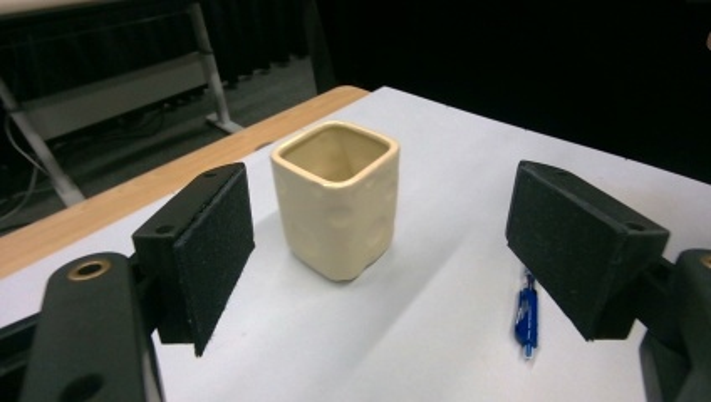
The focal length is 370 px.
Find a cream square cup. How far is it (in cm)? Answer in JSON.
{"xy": [334, 164], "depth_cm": 33.7}
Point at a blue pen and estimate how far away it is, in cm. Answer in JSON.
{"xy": [527, 317], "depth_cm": 27.7}
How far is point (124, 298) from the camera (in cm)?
6.0
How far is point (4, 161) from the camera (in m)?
1.418
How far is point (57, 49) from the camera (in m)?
1.547
